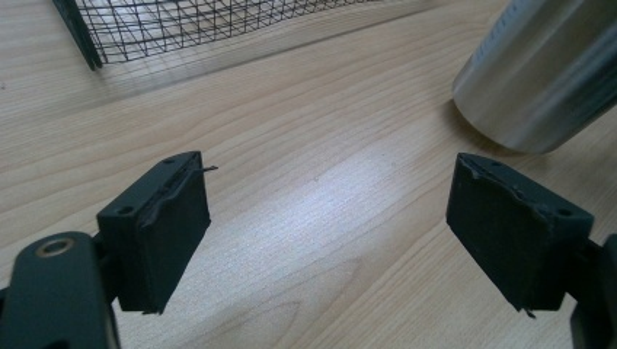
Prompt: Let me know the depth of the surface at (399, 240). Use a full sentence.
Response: Relative to the camera, the surface at (399, 240) sits at a depth of 6.9 inches.

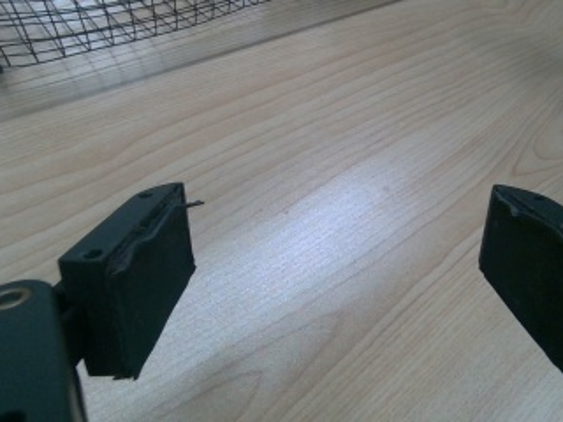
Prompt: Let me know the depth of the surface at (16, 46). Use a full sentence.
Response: Relative to the camera, the surface at (16, 46) sits at a depth of 8.9 inches.

